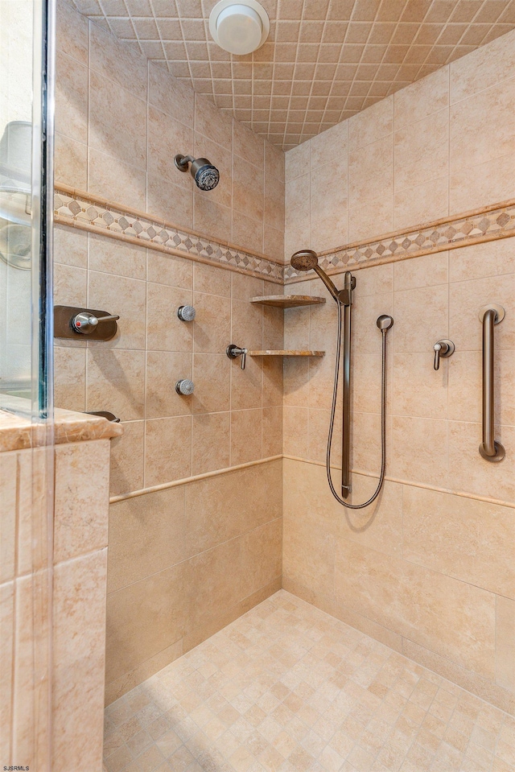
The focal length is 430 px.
Of the grab bar @ 488,382 and the shower hose @ 382,419, which one is farther from the camera?
(a) the shower hose
(b) the grab bar
Answer: (a)
distance camera the built-in tile shelf @ 287,300
(a) 1.7 m
(b) 0.5 m
(c) 3.1 m
(d) 0.9 m
Answer: (a)
From the shower hose @ 382,419, how far is the built-in tile shelf @ 287,300?
(a) 0.2 m
(b) 0.3 m
(c) 0.6 m
Answer: (c)
The grab bar @ 488,382 length?
(a) 0.5 m
(b) 0.3 m
Answer: (a)
